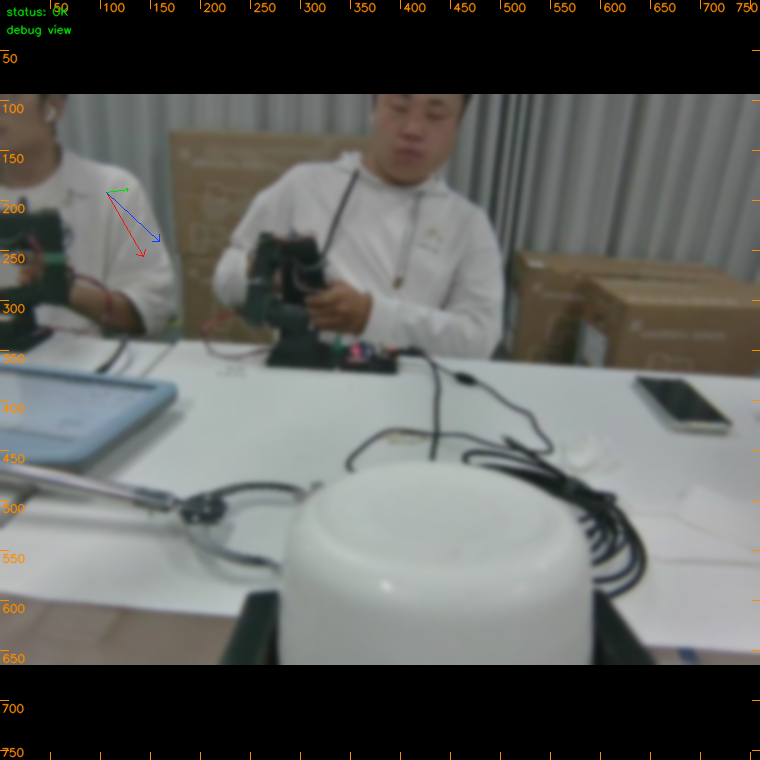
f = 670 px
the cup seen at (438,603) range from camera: 0.10 m.
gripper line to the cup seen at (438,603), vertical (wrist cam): 0.03 m up.
